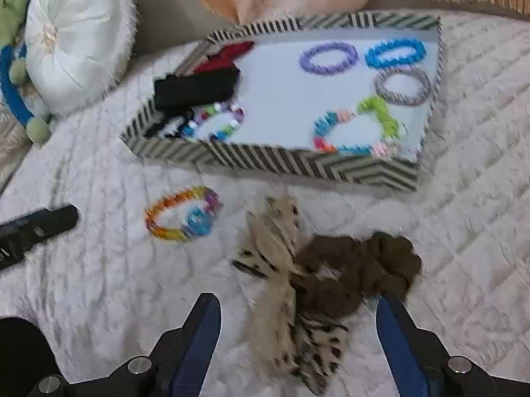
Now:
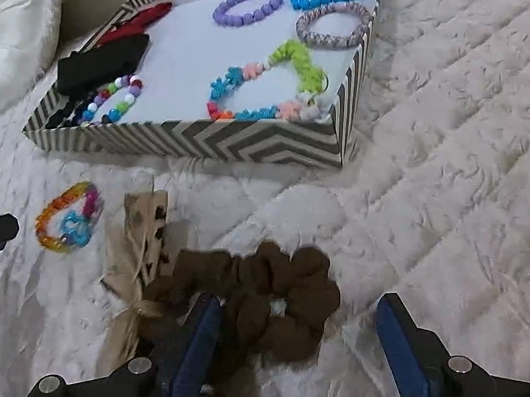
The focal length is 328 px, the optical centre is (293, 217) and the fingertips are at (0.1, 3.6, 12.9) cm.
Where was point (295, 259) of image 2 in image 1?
[396, 241]
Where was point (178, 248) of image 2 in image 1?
[308, 234]
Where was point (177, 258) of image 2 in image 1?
[310, 240]
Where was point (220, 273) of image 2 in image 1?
[348, 250]
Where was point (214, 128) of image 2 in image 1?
[333, 158]
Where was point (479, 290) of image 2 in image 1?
[501, 267]
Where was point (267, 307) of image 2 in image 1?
[380, 270]
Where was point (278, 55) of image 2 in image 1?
[364, 106]
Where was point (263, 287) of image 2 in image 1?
[378, 258]
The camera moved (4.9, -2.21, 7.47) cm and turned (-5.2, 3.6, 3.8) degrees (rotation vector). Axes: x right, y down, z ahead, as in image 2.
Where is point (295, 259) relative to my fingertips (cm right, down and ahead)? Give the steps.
In image 1: (396, 241)
Lens distortion: small
Corrected for the turn = (396, 241) rotated by (5.2, -3.6, -3.8) degrees = (374, 205)
Disparity in x = 374 - 295 = 79 px
Pixels from centre = 374 - 293 = 81 px
Depth = (focal length * move right - pixels from centre * move ahead) / disparity = (328 * 4.9 - 81 * 7.47) / 79 = (1607.2 - 605.07) / 79 = 1002.13 / 79 = 12.7 cm
Right of the camera = (x - centre x) * depth / focal length = (295 - 293) * 12.7 / 328 = 0.1 cm
Down from the camera = (y - centre y) * depth / focal length = (259 - 217) * 12.7 / 328 = 1.6 cm
Offset = (right, down, depth) - fingertips = (0.1, 1.6, 12.7) - (0.1, 3.6, 12.9) = (0.0, -2.0, -0.2) cm
Is that point where the fingertips would close? no
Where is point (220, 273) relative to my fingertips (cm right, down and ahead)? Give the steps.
In image 1: (348, 250)
Lens distortion: small
Corrected for the turn = (348, 250) rotated by (5.2, -3.6, -3.8) degrees = (328, 217)
Disparity in x = 328 - 220 = 108 px
Pixels from centre = 328 - 293 = 35 px
Depth = (focal length * move right - pixels from centre * move ahead) / disparity = (328 * 4.9 - 35 * 7.47) / 108 = (1607.2 - 261.45) / 108 = 1345.75 / 108 = 12.5 cm
Right of the camera = (x - centre x) * depth / focal length = (220 - 293) * 12.5 / 328 = -2.8 cm
Down from the camera = (y - centre y) * depth / focal length = (273 - 217) * 12.5 / 328 = 2.1 cm
Offset = (right, down, depth) - fingertips = (-2.8, 2.1, 12.5) - (0.1, 3.6, 12.9) = (-2.9, -1.5, -0.4) cm
Is that point where the fingertips would close? maybe
